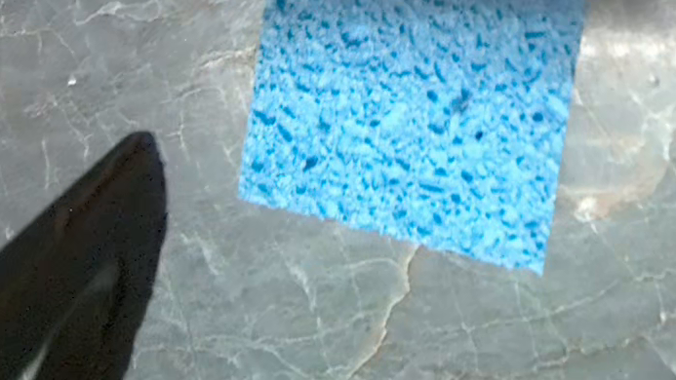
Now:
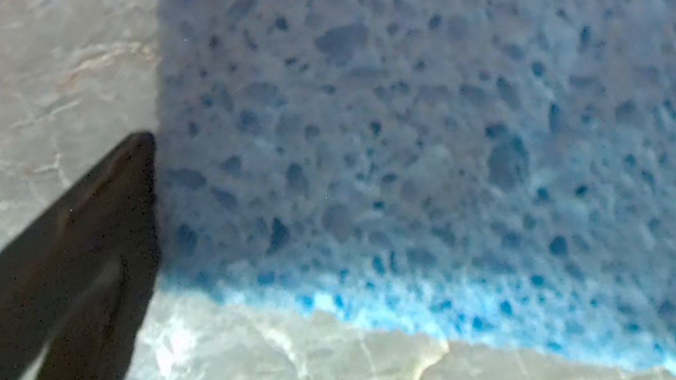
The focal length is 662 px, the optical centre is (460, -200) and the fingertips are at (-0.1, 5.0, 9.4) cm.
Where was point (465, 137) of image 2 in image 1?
[415, 99]
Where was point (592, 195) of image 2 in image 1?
[484, 140]
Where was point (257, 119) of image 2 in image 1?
[306, 83]
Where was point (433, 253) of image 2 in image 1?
[396, 176]
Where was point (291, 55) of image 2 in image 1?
[328, 43]
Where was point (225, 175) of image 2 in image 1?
[286, 117]
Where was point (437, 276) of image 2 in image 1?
[398, 192]
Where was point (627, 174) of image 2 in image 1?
[503, 127]
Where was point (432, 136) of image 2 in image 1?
[398, 98]
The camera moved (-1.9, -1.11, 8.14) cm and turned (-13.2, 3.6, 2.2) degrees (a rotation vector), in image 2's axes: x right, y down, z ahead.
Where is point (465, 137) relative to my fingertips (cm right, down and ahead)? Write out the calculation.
Same point in image 1: (415, 99)
Lens distortion: small
With the camera's turn undone = (415, 99) rotated by (13.2, -3.6, -2.2) degrees = (386, -67)
Shift in y = -67 − 137 = -204 px
Pixels from centre = -67 − (-200) = 133 px
Depth = (focal length × move down − pixels from centre × move ahead) / shift = (662 × (-1.11) − 133 × 8.14) / (-204) = (-734.82 − 1082.62) / (-204) = -1817.44 / (-204) = 8.9 cm
Right of the camera ≈ 0.1 cm
Down from the camera ≈ 4.3 cm
Offset = (right, down, depth) − fingertips = (0.1, 4.3, 8.9) − (-0.1, 5.0, 9.4) = (0.2, -0.7, -0.5) cm
Between the fingers? yes
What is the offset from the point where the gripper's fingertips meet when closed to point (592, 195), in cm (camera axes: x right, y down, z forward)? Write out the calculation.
Same point in image 1: (484, 140)
Lens distortion: small
With the camera's turn undone = (484, 140) rotated by (13.2, -3.6, -2.2) degrees = (451, -36)
Shift in y = -36 − 195 = -231 px
Pixels from centre = -36 − (-200) = 164 px
Depth = (focal length × move down − pixels from centre × move ahead) / shift = (662 × (-1.11) − 164 × 8.14) / (-231) = (-734.82 − 1334.96) / (-231) = -2069.78 / (-231) = 9.0 cm
Right of the camera ≈ 1.8 cm
Down from the camera ≈ 5.0 cm
Offset = (right, down, depth) − fingertips = (1.8, 5.0, 9.0) − (-0.1, 5.0, 9.4) = (1.9, 0.0, -0.4) cm
Between the fingers? yes
